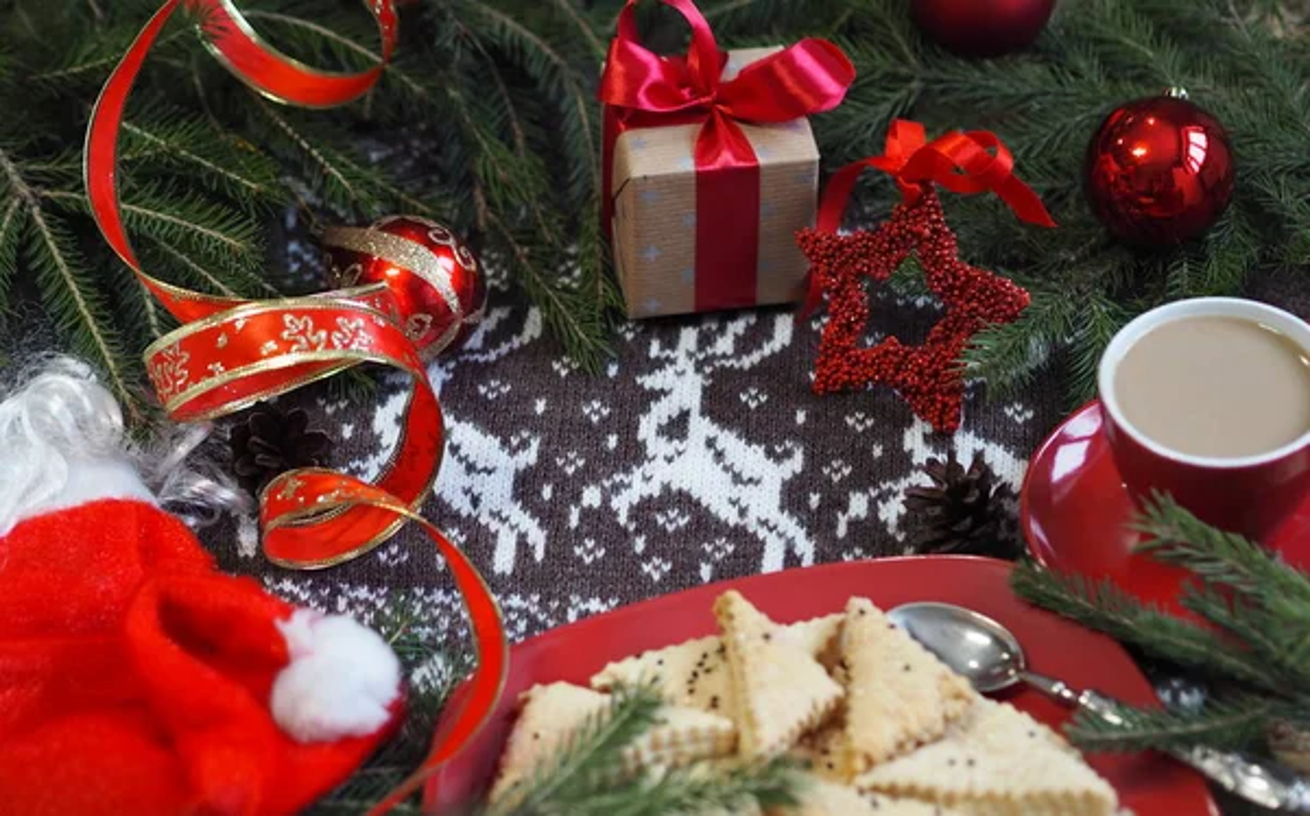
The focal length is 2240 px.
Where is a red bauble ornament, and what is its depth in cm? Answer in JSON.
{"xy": [413, 276], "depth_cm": 83.3}
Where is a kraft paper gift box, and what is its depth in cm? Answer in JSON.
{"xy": [680, 217], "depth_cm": 83.0}
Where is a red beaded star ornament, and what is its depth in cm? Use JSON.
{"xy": [937, 260], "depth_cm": 81.5}
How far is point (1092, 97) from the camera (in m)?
0.911
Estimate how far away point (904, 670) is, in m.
0.672
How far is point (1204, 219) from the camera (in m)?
0.828
